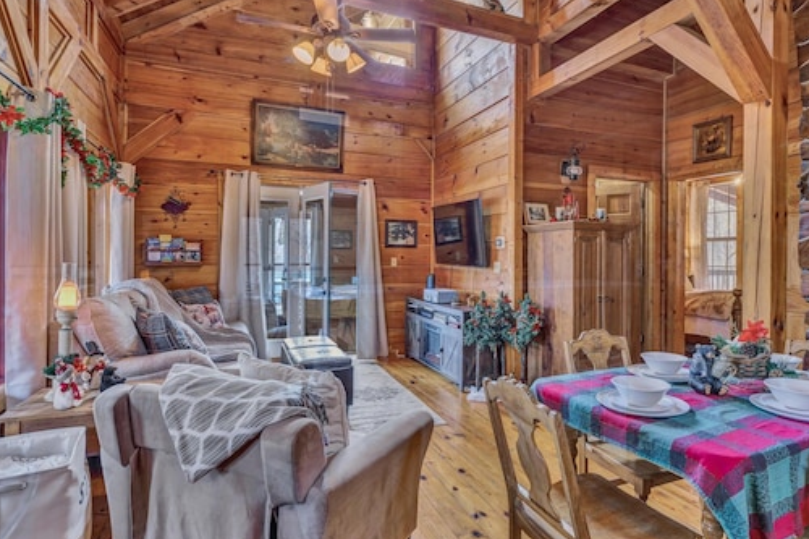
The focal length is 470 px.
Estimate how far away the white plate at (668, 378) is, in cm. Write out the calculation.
Endpoints: (627, 371), (689, 376)
Real size ~ 27.3 cm
Size in pixels = sqrt((689 - 627)**2 + (376 - 371)**2) = 62 px
Distance = focal length * real size / size in pixels = 470 * 27.3 / 62 = 207.0 cm
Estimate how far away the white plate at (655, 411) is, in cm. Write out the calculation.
Endpoints: (595, 398), (690, 409)
Real size ~ 32.9 cm
Size in pixels = sqrt((690 - 595)**2 + (409 - 398)**2) = 96 px
Distance = focal length * real size / size in pixels = 470 * 32.9 / 96 = 161.1 cm
